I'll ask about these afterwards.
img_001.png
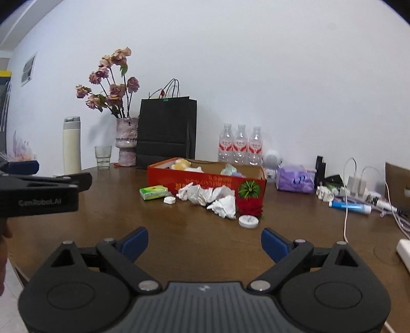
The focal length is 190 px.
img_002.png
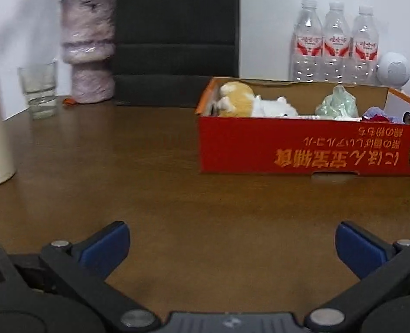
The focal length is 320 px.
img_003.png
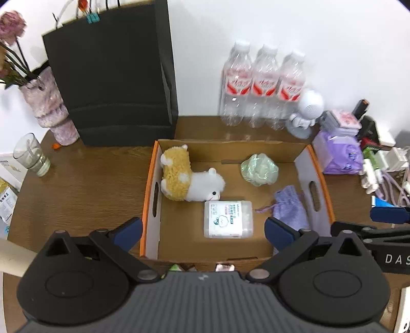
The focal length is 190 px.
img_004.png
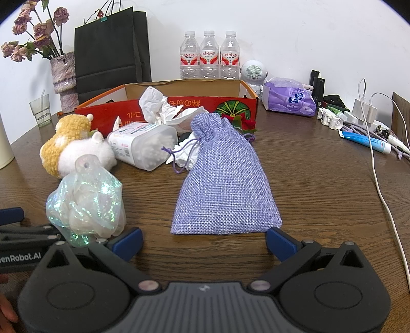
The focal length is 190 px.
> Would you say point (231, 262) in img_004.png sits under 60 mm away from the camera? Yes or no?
No
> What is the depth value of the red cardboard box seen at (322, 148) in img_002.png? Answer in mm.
346 mm
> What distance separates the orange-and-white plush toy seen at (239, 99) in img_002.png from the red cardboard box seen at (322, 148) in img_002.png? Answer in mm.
166 mm
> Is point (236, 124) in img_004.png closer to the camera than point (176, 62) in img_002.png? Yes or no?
Yes
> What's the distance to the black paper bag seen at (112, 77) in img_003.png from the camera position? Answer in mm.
297 mm
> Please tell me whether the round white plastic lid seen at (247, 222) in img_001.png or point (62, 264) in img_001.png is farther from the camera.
The round white plastic lid seen at (247, 222) in img_001.png
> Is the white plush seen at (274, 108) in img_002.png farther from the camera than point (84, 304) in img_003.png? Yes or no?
Yes
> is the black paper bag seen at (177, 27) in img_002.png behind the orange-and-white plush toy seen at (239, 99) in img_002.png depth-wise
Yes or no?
Yes
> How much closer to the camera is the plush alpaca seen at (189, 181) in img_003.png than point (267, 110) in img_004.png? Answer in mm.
102 mm
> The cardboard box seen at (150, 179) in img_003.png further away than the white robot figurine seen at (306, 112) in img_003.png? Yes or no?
No
